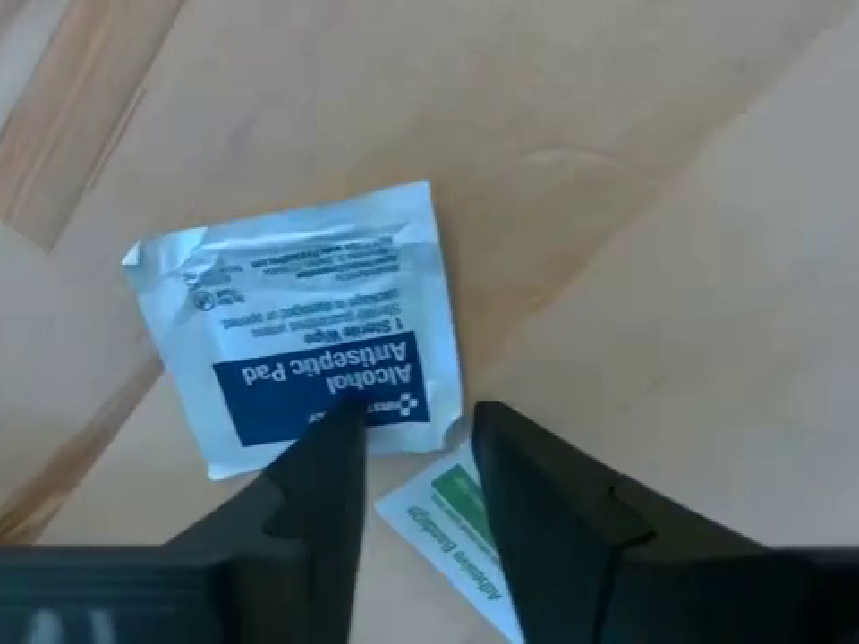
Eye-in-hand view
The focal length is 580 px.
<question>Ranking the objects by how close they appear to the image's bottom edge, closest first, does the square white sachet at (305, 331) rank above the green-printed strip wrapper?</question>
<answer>no</answer>
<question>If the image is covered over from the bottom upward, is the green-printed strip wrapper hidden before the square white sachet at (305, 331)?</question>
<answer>yes</answer>
